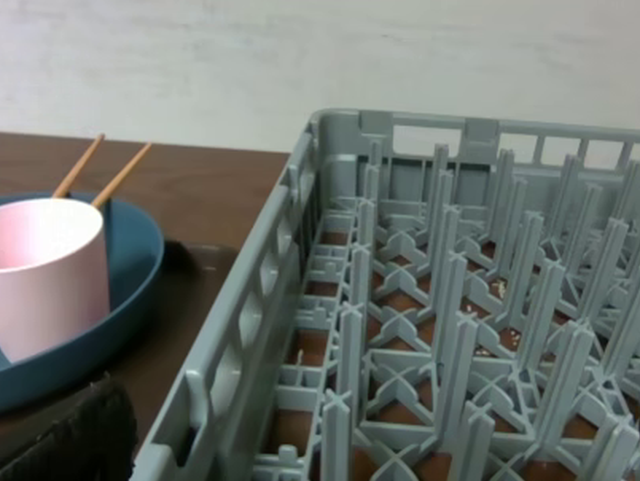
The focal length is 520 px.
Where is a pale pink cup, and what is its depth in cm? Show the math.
Position in the image: (21, 252)
Opposite edges: (5, 204), (72, 338)
Apparent size = sqrt((72 - 5)**2 + (338 - 204)**2) = 150 px
Physical size ~ 8.8 cm
Distance = focal length * physical size / apparent size = 520 * 8.8 / 150 = 30.5 cm
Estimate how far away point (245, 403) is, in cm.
23.9
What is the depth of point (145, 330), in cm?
34.3
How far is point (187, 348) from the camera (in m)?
0.331
